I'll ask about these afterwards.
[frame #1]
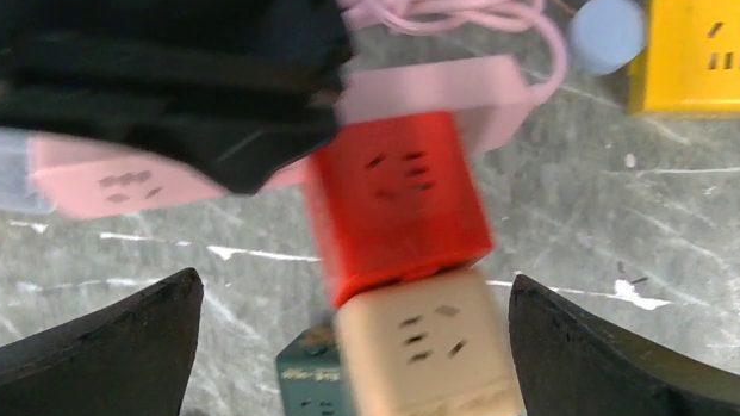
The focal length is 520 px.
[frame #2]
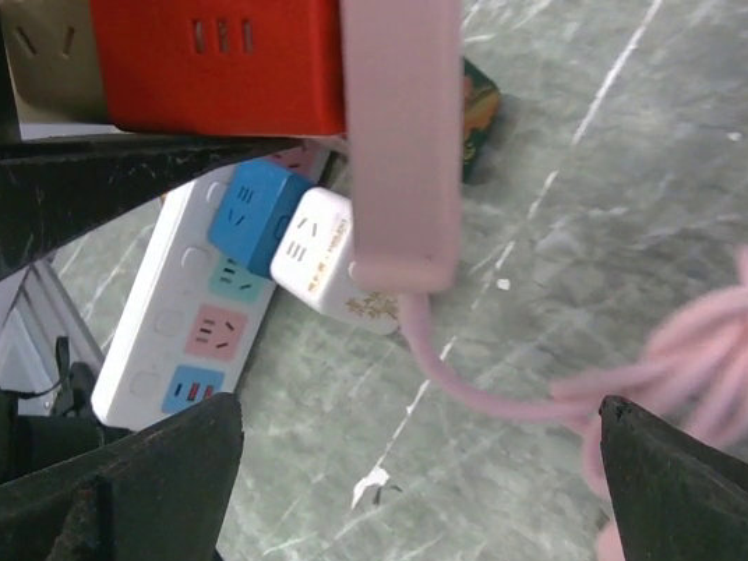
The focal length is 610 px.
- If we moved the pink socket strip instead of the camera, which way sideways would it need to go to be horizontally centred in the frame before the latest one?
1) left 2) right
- 2
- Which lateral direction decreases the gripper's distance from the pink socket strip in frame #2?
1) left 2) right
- 2
